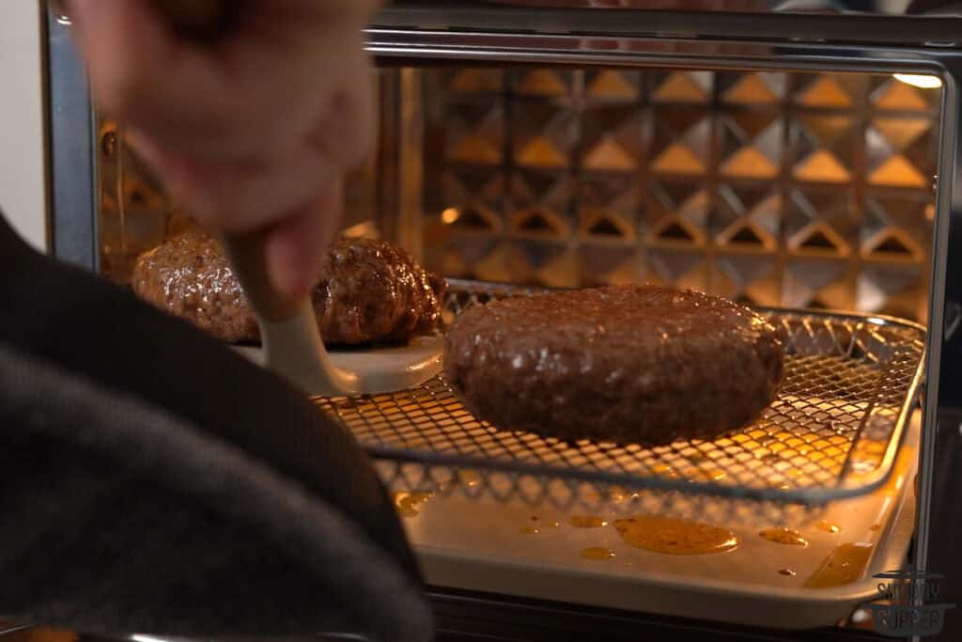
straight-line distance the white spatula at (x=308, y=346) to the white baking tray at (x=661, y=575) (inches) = 5.3
